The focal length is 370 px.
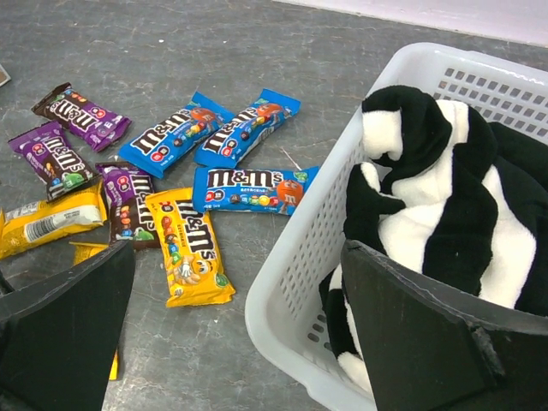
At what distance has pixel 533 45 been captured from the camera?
573 mm

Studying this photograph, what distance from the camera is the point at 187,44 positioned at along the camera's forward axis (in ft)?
1.785

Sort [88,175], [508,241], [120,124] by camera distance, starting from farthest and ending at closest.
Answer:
[120,124] → [88,175] → [508,241]

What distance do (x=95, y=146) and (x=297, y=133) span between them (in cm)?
24.5

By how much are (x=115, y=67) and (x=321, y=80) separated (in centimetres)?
29.6

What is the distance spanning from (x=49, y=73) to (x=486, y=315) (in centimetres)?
60.8

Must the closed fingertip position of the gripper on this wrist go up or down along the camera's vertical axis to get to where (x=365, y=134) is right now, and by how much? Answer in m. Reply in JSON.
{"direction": "up", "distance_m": 0.079}

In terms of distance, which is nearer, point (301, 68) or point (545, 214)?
point (545, 214)

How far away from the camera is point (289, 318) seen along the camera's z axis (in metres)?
0.303

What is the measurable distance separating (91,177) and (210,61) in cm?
24.8

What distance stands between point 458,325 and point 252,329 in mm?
179

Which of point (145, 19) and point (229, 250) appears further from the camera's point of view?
point (145, 19)

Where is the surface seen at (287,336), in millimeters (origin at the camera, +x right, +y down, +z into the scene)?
(10, 103, 291)

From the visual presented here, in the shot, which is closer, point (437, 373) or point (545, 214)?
point (437, 373)

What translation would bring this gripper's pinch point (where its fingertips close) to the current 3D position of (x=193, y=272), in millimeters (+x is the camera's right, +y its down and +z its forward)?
(-58, 44, 184)

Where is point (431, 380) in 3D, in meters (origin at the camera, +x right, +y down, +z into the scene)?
(0.034, 0.038, 0.083)

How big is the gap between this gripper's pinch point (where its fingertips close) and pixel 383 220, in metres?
0.188

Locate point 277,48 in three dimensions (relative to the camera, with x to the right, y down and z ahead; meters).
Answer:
(0.005, -0.229, 0.541)

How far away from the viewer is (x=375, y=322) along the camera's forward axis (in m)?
0.116

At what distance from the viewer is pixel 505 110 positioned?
0.387 metres

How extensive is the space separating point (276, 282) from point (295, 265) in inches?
1.25

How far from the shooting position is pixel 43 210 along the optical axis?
369 mm

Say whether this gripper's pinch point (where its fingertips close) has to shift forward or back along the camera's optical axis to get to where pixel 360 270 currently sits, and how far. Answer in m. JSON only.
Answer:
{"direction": "back", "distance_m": 0.019}

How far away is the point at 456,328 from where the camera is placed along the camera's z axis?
0.074 metres

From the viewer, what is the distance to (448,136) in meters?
0.337

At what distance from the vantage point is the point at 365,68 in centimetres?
52.1

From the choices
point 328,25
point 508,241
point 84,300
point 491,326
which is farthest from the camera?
point 328,25
